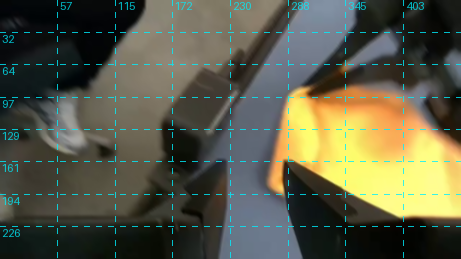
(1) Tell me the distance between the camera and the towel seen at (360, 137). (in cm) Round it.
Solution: 20 cm
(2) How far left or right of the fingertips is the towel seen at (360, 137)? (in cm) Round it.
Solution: Right: 10 cm
